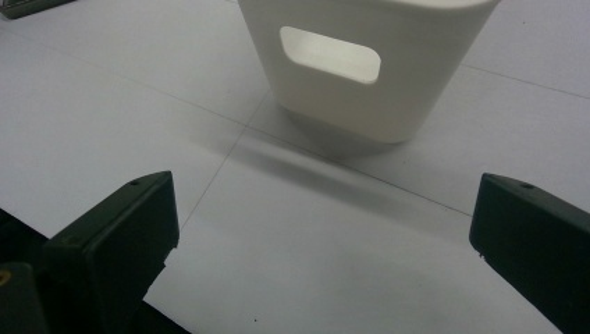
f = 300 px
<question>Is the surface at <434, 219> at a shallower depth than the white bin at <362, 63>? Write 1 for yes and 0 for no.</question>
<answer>1</answer>
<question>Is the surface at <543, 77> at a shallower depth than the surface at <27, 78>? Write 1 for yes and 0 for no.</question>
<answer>1</answer>
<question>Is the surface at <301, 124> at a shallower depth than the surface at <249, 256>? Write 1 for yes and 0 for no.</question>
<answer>0</answer>
